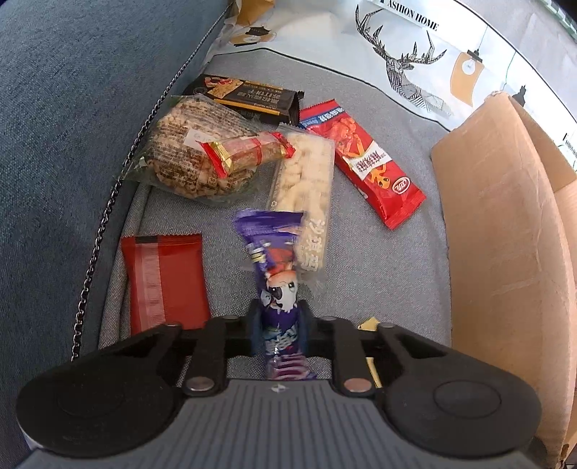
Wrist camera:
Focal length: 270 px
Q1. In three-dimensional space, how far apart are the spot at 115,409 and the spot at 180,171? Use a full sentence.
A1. A straight line from the spot at 115,409 to the spot at 180,171 would be 5.6 in long.

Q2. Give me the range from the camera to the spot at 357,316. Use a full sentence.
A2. Measured from the camera, the spot at 357,316 is 7.4 in away.

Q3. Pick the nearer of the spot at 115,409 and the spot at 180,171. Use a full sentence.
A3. Between the spot at 180,171 and the spot at 115,409, the nearer to the camera turns out to be the spot at 115,409.

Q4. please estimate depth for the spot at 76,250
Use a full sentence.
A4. In this image, the depth of the spot at 76,250 is roughly 4.1 in.

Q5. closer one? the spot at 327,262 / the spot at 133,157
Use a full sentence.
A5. Depth-wise, of the spot at 327,262 and the spot at 133,157, the nearer is the spot at 133,157.

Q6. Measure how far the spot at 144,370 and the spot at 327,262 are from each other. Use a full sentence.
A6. Measured point to point, the spot at 144,370 and the spot at 327,262 are 6.1 in apart.

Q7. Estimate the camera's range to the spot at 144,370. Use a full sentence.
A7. The depth of the spot at 144,370 is 2.4 in.

